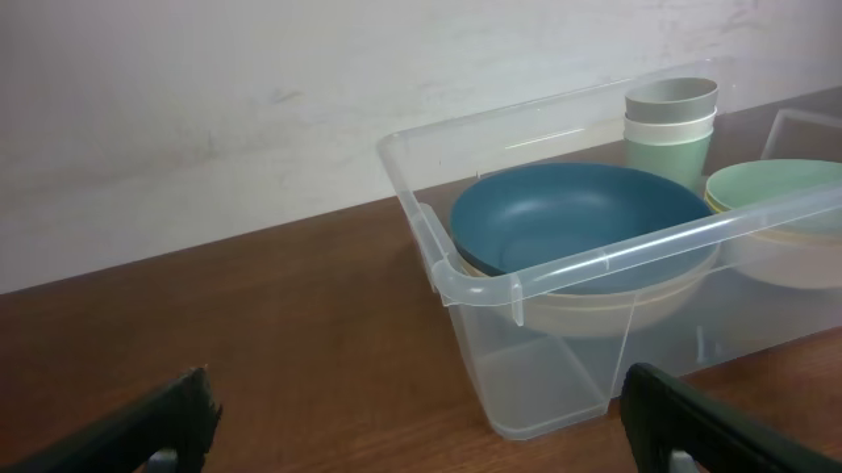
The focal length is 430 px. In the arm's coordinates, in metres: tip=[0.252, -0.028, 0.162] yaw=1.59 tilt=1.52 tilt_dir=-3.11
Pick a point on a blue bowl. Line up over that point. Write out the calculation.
Blue bowl: at (542, 212)
Going straight down, the gripper lands: below the picture
Offset right in the picture ≈ 0.097 m
Offset up in the picture ≈ 0.313 m
Picture right, in the arm's axes = (cos(yaw), sin(yaw)) = (cos(1.59), sin(1.59)) = (-0.019, 1.000)
Picture up, in the arm's axes = (-sin(yaw), cos(yaw)) = (-1.000, -0.019)
Move = offset right × picture right + offset up × picture up = 0.097 × (-0.019, 1.000) + 0.313 × (-1.000, -0.019) = (-0.315, 0.091) m
Target = tip + move = (0.252, -0.028) + (-0.315, 0.091) = (-0.063, 0.063) m
Length of the move = √((-0.315)² + 0.091²) = 0.328 m
Lined up before moving (within 0.02 m)? 0.328 ≥ 0.02, so no
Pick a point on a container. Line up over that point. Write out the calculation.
Container: at (545, 373)
Going straight down, the gripper lands: below the picture
Offset right in the picture ≈ 0.049 m
Offset up in the picture ≈ 0.103 m
Picture right, in the arm's axes = (cos(yaw), sin(yaw)) = (cos(1.59), sin(1.59)) = (-0.019, 1.000)
Picture up, in the arm's axes = (-sin(yaw), cos(yaw)) = (-1.000, -0.019)
Move = offset right × picture right + offset up × picture up = 0.049 × (-0.019, 1.000) + 0.103 × (-1.000, -0.019) = (-0.104, 0.047) m
Target = tip + move = (0.252, -0.028) + (-0.104, 0.047) = (0.148, 0.019) m
Length of the move = √((-0.104)² + 0.047²) = 0.114 m
Lined up before moving (within 0.02 m)? 0.114 ≥ 0.02, so no
